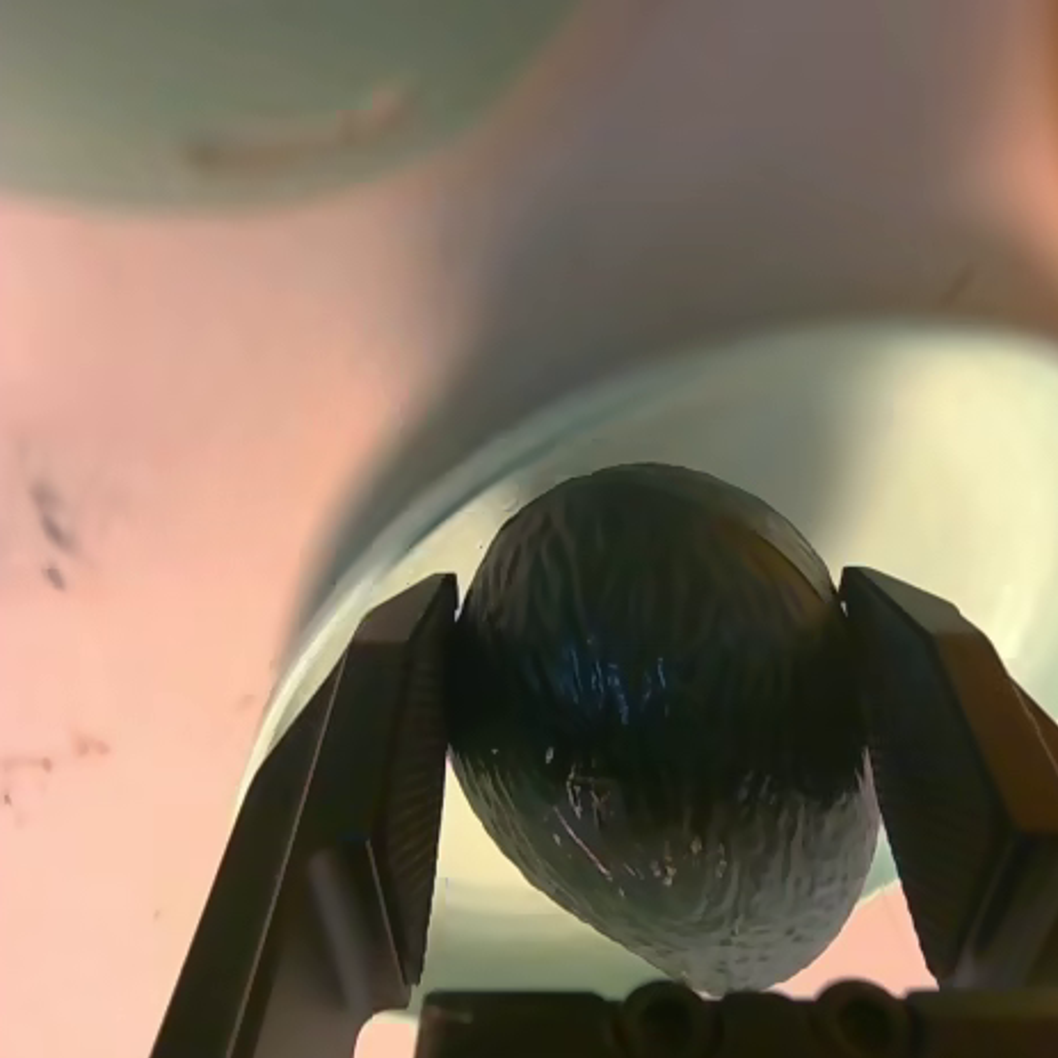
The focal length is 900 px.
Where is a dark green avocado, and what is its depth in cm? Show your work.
Location: (661, 741)
Opposite edges: (456, 765), (855, 701)
Apparent size = sqrt((855 - 456)^2 + (765 - 701)^2) = 404 px
Physical size ≈ 5.0 cm
Distance from the camera = focal length * physical size / apparent size = 900 * 5.0 / 404 = 11.1 cm
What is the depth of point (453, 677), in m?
0.11
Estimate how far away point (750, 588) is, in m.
0.10
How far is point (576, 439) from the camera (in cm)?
15.2
